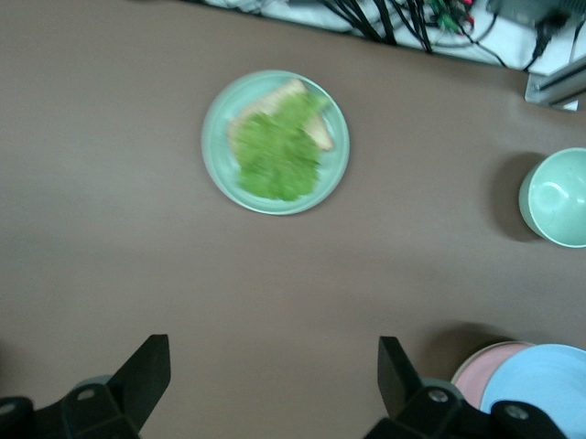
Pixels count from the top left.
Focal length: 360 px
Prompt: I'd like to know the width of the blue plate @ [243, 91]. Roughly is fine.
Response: 204 millimeters

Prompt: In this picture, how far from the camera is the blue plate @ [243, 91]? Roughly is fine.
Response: 498 millimeters

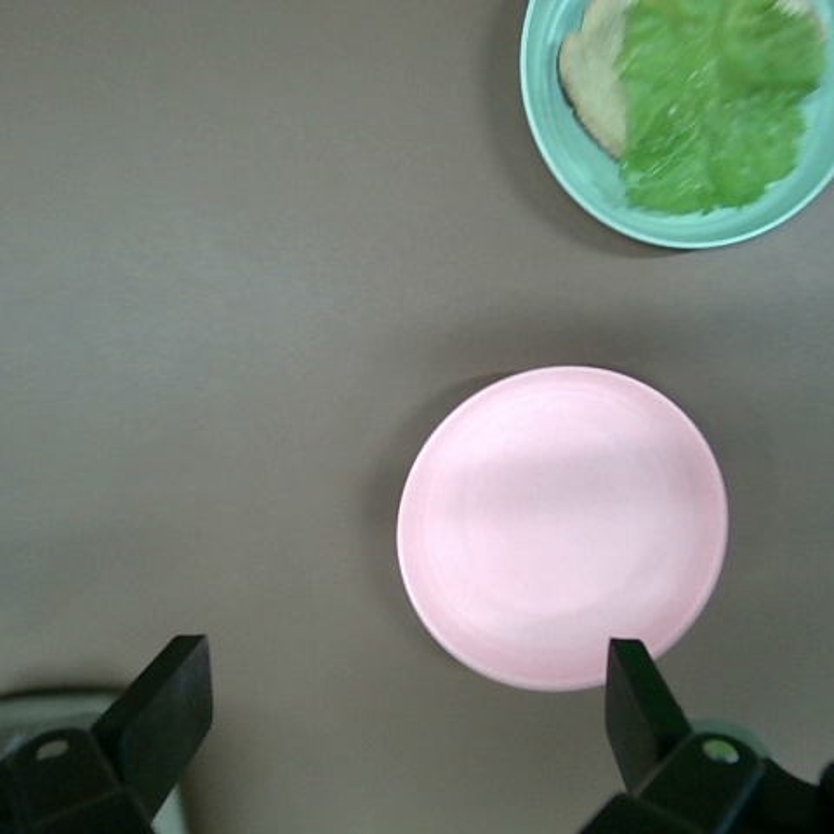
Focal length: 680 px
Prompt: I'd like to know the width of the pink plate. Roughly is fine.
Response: 199 millimeters

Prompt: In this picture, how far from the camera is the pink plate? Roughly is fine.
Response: 423 millimeters

